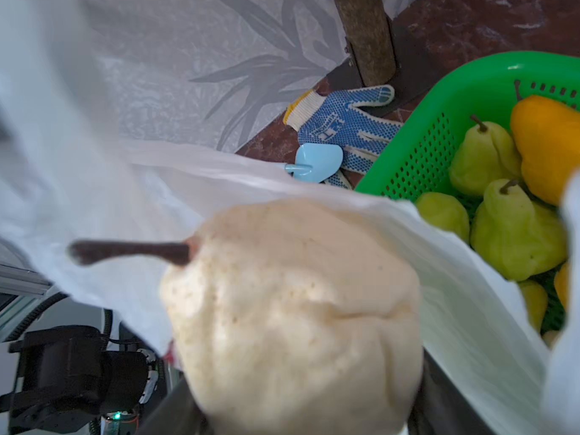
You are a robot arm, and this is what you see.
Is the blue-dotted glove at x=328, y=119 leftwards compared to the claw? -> no
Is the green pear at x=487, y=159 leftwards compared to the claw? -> no
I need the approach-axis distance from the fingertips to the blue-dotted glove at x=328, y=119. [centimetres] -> 38.2 cm
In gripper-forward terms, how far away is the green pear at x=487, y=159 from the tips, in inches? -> 6.9 in
